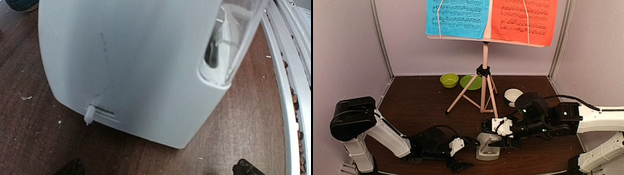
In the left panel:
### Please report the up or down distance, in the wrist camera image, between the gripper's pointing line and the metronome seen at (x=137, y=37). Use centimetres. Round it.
Up 8 centimeters

